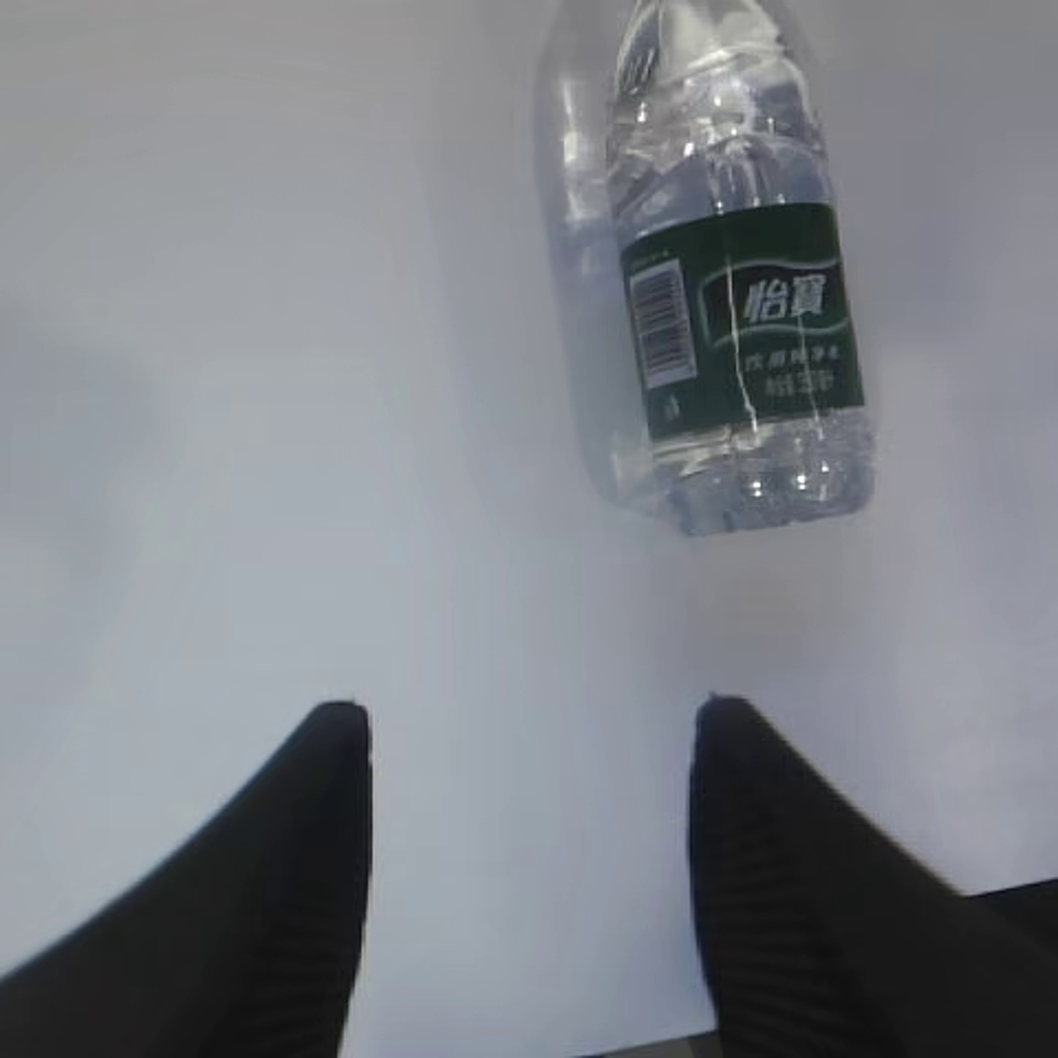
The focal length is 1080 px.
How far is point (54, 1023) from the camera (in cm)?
6.3
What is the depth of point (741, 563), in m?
0.335
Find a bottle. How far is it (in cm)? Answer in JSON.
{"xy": [719, 175], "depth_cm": 28.0}
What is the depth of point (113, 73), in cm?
32.6
